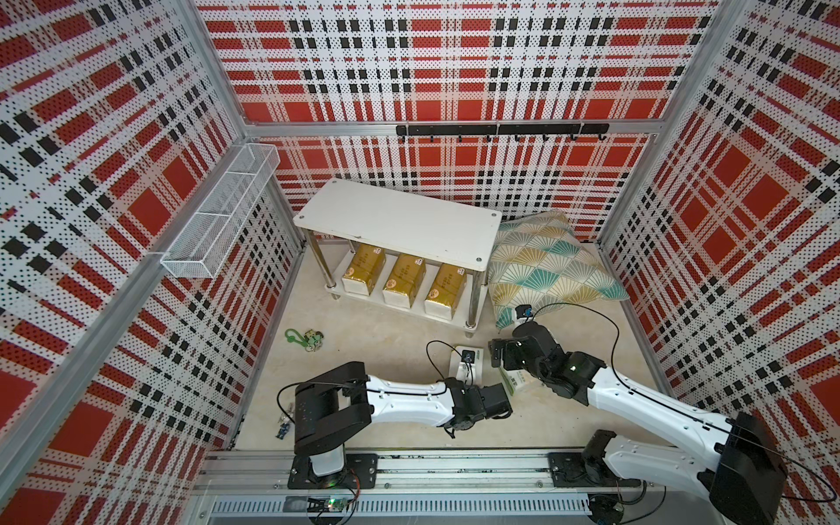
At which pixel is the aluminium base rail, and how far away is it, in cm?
(467, 486), 74.3 cm
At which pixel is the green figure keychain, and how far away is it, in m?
(312, 341), 0.954 m
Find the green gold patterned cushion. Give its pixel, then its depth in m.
(539, 260), 0.953 m
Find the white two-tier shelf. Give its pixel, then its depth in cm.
(426, 258), 74.1 cm
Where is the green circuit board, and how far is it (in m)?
(313, 504), 0.735 m
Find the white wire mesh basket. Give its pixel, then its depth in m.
(199, 252), 0.694 m
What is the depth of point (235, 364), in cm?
88.6
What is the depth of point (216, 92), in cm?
82.1
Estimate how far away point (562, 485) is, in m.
0.725
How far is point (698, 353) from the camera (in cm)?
83.3
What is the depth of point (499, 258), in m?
0.981
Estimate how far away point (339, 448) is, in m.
0.462
